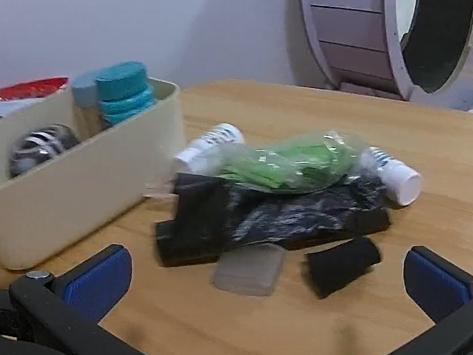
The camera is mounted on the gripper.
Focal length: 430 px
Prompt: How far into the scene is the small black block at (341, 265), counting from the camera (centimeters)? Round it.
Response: 23 centimeters

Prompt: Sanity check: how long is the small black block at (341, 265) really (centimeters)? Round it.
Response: 4 centimeters

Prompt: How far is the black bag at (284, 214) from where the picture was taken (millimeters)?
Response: 259 millimeters

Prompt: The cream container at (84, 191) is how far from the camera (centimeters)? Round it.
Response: 28 centimeters

